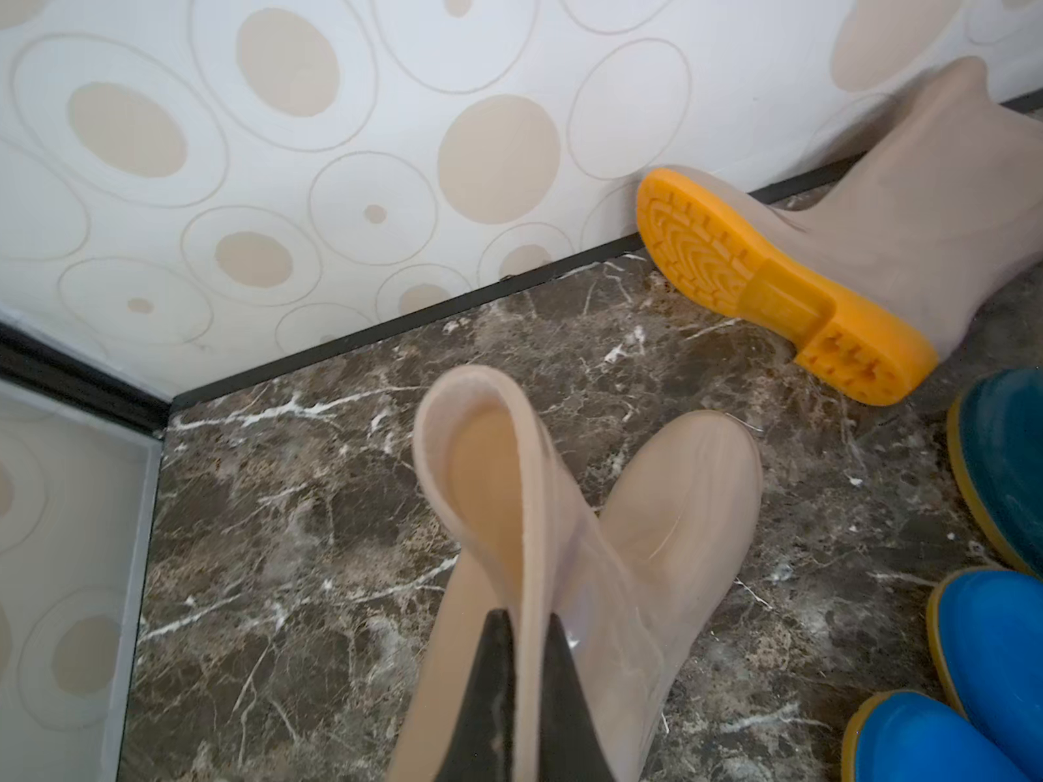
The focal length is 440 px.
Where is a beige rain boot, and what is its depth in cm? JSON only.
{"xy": [869, 275], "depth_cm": 29.5}
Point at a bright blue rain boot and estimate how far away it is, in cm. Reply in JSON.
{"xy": [1021, 653], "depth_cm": 22.2}
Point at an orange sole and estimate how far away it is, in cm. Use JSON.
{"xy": [860, 348], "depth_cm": 28.7}
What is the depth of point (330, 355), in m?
0.464
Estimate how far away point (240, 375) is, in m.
0.479
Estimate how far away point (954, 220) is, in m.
0.313
